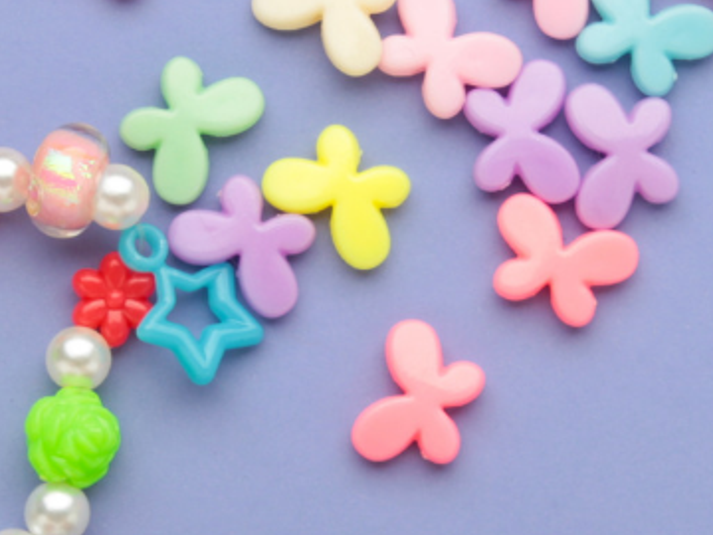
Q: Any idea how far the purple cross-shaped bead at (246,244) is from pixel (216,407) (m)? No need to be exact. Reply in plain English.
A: Estimated: 0.02m.
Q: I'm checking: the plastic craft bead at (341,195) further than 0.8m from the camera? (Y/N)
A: N.
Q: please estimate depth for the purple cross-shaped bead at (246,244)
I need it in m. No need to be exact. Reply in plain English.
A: The camera is 0.32m from the purple cross-shaped bead at (246,244).
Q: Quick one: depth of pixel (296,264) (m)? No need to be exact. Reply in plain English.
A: The depth is 0.33m.
